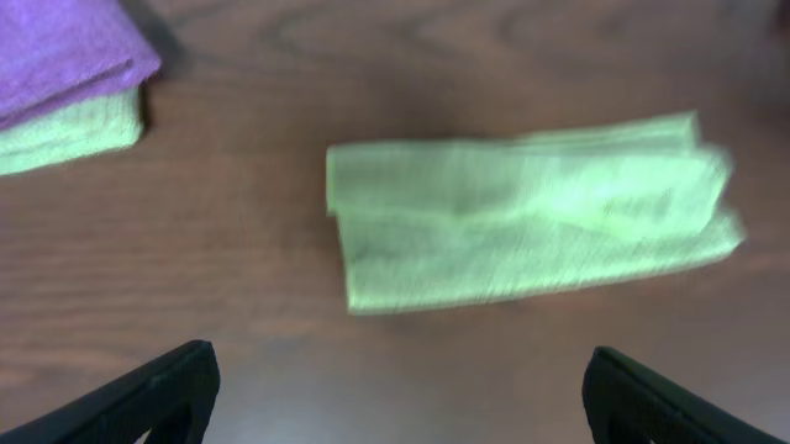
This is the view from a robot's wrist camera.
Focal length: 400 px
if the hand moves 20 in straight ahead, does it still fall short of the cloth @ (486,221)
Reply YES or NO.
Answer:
NO.
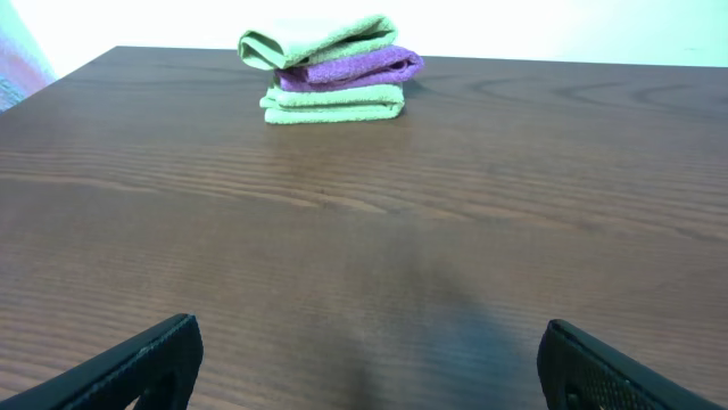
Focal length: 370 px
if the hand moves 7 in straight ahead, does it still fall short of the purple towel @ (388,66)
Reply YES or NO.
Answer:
YES.
